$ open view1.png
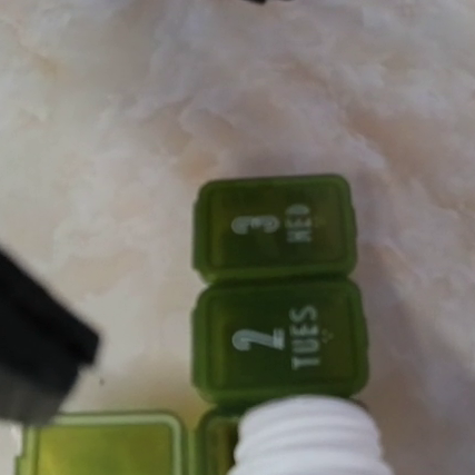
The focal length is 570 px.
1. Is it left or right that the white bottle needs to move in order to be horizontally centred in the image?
Left
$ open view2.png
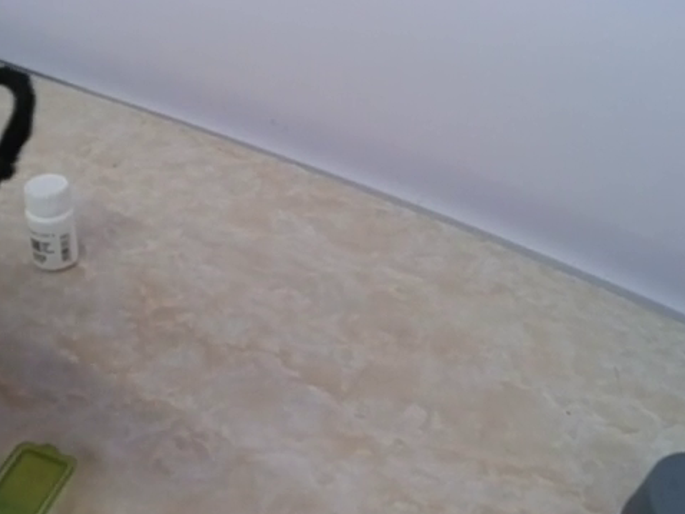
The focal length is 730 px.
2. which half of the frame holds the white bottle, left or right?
Left
